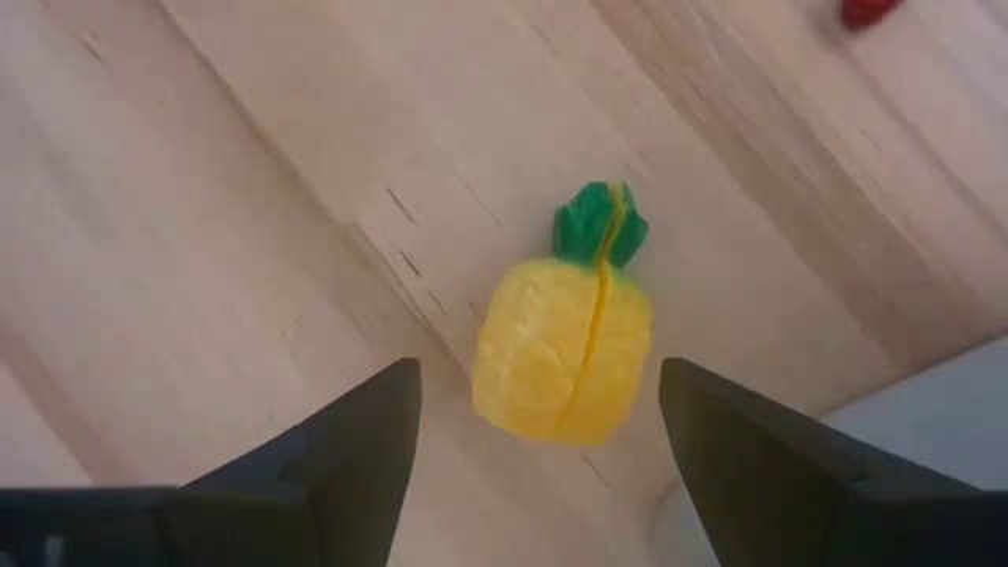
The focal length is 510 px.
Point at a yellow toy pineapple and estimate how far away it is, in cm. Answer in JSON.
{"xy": [564, 336], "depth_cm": 13.1}
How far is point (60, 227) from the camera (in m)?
0.190
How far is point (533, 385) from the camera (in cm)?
13.2
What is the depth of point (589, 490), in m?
0.175
